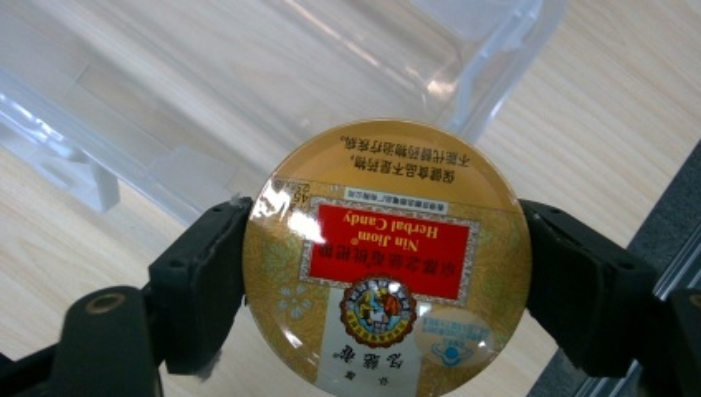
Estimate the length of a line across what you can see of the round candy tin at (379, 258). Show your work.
True size ≈ 6.6 cm
Edge pixels: (243, 258), (529, 258)
Size in pixels = 529 - 243 = 286 px
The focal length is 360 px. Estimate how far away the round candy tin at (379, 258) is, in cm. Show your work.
Depth = focal length · true size / size in pixels = 360 · 6.6 / 286 = 8.3 cm
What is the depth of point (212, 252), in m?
0.071
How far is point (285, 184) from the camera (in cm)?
8.3
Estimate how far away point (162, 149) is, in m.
0.242
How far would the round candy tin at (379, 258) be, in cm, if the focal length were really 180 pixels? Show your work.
Depth = focal length · true size / size in pixels = 180 · 6.6 / 286 = 4.2 cm
